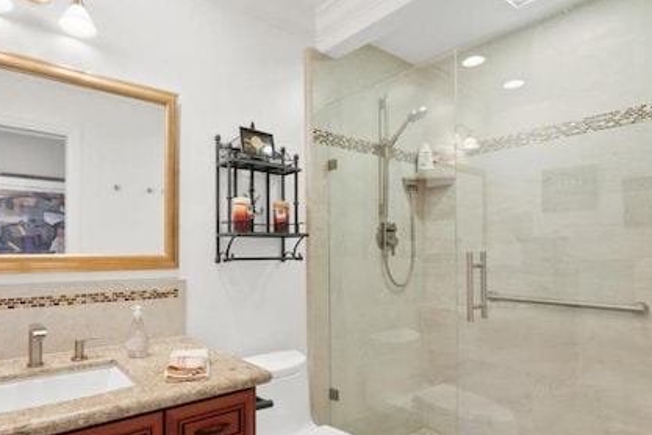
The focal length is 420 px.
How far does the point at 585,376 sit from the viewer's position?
2283 millimetres

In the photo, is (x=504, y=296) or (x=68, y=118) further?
(x=504, y=296)

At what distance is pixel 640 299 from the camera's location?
2.17 metres

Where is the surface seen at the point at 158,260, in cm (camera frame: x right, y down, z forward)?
(-68, 17, 159)

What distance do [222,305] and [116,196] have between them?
66cm

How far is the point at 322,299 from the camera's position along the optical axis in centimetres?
226

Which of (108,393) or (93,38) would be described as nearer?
(108,393)

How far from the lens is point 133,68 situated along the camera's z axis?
162 cm

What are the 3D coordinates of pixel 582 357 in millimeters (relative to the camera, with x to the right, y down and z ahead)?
(1264, 723, 2306)

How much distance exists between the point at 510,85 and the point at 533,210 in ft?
2.31

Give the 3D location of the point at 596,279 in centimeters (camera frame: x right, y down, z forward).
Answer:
(130, 32, 231)

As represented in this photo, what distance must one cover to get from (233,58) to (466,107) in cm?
136

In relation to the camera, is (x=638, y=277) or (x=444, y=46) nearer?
(x=638, y=277)

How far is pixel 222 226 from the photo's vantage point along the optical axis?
6.03 ft

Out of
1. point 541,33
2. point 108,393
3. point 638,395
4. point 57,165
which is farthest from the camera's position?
point 541,33

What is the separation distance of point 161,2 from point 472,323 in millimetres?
2334

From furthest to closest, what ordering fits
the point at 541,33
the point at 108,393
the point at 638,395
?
1. the point at 541,33
2. the point at 638,395
3. the point at 108,393

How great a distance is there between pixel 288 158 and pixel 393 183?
76 cm

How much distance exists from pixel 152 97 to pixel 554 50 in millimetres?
2061

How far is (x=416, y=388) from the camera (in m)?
2.57

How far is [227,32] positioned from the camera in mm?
1953

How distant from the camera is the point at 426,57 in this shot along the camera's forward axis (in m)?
2.86

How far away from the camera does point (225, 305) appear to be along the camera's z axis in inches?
71.5
